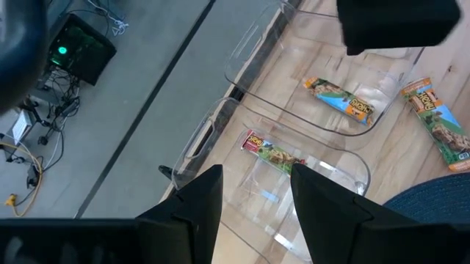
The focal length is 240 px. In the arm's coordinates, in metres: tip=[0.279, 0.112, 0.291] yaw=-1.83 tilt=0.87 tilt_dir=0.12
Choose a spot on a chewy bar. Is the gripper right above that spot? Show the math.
Chewy bar: pixel (446, 131)
Spot straight below the gripper: (324, 223)
Offset right in the picture ≈ 0.178 m
Offset up in the picture ≈ 0.109 m
Picture right, in the arm's axes = (cos(yaw), sin(yaw)) = (cos(-1.83), sin(-1.83)) = (-0.256, -0.967)
Picture up, in the arm's axes = (-sin(yaw), cos(yaw)) = (0.967, -0.256)
Move = offset right × picture right + offset up × picture up = 0.178 × (-0.256, -0.967) + 0.109 × (0.967, -0.256) = (0.060, -0.200) m
Target = tip + move = (0.279, 0.112) + (0.060, -0.200) = (0.339, -0.088) m
Length of the move = √(0.060² + (-0.200)²) = 0.209 m
Lined up (within 0.02 m)? 0.209 ≥ 0.02, so no
